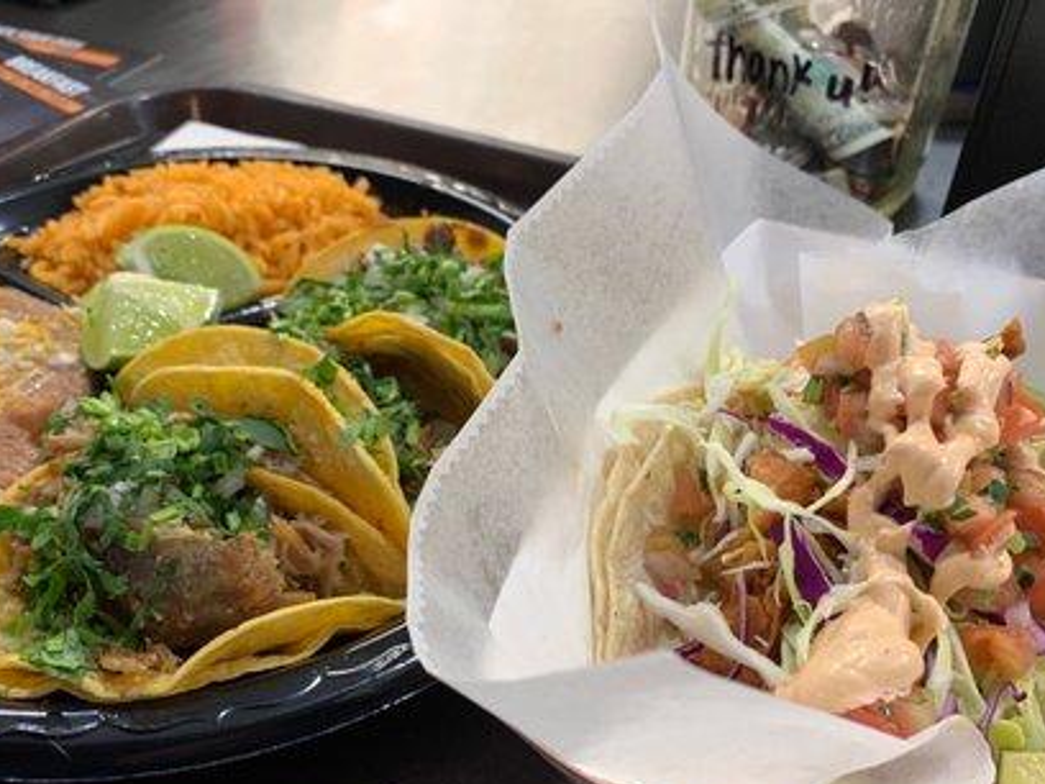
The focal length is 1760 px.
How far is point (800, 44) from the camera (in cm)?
56.8
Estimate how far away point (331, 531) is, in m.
0.461
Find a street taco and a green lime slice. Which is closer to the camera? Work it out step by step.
Street taco: at (162, 559), depth ≈ 43.3 cm
Green lime slice: at (193, 262), depth ≈ 58.1 cm
Depths: 43.3 < 58.1
Closer to the camera: street taco
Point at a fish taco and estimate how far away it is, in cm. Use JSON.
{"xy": [877, 539], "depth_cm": 36.9}
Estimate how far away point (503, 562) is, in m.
0.374
